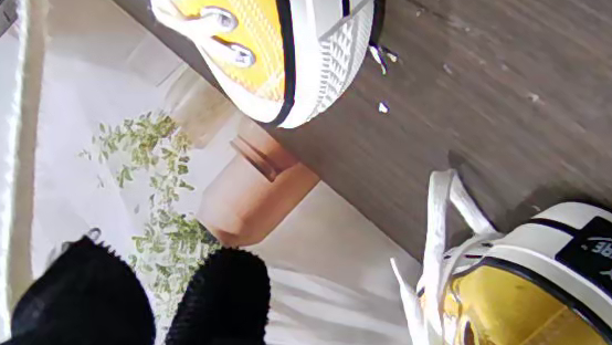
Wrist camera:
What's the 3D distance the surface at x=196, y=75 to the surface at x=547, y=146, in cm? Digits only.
47

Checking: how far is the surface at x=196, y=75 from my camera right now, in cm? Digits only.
62

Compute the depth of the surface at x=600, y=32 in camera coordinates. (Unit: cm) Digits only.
15

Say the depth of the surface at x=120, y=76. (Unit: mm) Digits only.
638

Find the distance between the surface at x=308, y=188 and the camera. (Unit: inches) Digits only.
22

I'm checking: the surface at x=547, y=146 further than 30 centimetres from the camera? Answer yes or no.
No.

